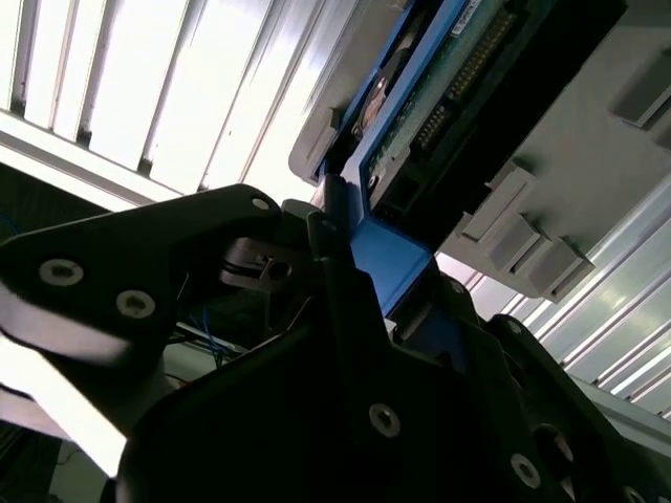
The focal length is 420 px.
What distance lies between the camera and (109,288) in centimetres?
6.9

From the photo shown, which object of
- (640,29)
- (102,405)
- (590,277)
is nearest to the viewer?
(102,405)

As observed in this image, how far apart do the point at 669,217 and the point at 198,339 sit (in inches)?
46.21

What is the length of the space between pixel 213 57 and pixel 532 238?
21.7 centimetres

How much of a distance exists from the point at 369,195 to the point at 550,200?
18.6cm

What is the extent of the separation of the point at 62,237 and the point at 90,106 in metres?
0.22

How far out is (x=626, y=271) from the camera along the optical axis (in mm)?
297

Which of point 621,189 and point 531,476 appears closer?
point 531,476

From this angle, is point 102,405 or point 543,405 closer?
point 102,405

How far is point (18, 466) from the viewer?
69.94 inches

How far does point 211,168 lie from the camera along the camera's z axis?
0.882 ft

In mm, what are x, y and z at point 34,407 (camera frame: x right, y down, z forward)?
(-53, 28, 72)

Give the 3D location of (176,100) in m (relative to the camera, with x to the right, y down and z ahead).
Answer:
(-0.095, -0.089, 0.247)

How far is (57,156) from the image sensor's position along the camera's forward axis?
0.27 m

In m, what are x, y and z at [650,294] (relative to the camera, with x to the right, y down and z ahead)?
(0.236, 0.034, 0.307)

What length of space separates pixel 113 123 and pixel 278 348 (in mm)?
238

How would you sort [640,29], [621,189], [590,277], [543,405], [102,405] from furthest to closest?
[590,277]
[621,189]
[640,29]
[543,405]
[102,405]

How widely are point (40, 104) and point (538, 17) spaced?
278 mm

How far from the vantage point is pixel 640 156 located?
0.810 ft

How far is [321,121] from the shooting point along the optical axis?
23.9 centimetres

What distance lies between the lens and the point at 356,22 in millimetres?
222

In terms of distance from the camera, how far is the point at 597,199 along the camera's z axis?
0.26 metres

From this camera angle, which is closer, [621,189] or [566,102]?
[566,102]
